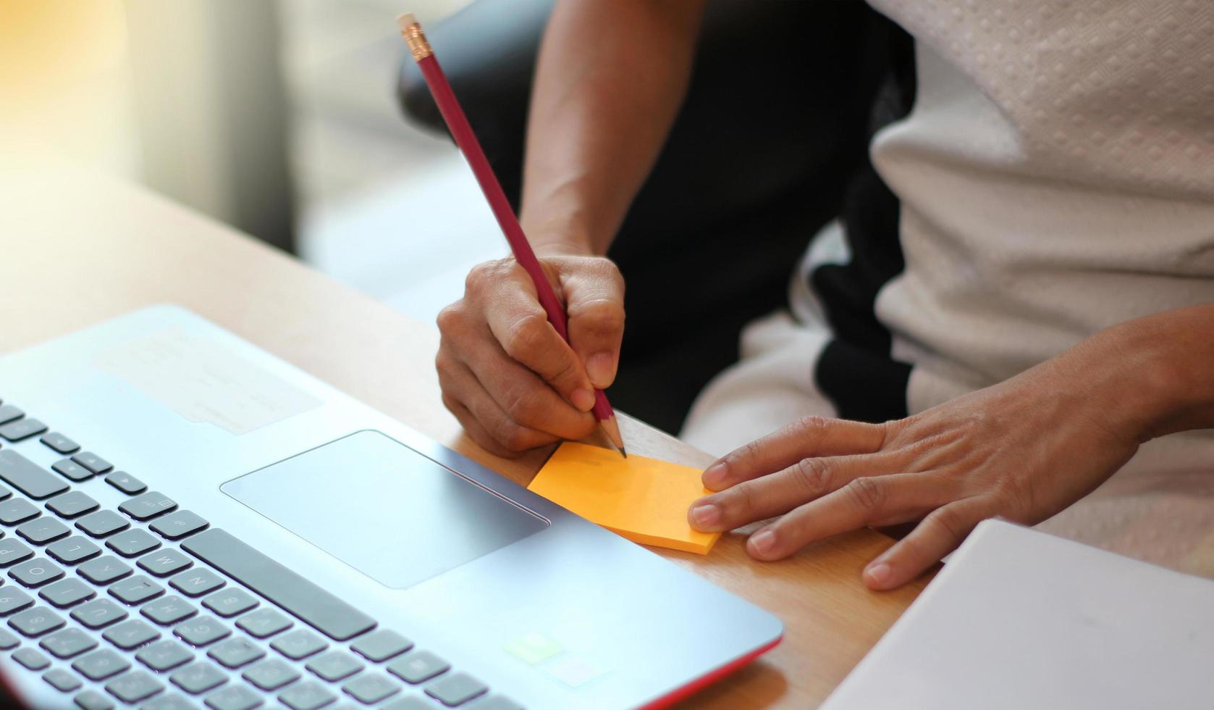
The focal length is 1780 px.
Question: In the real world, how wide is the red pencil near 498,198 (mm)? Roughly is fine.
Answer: 6

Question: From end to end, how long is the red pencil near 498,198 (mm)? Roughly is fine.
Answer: 177

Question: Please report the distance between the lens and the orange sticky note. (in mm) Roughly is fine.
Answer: 619

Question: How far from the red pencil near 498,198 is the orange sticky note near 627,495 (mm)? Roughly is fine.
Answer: 117

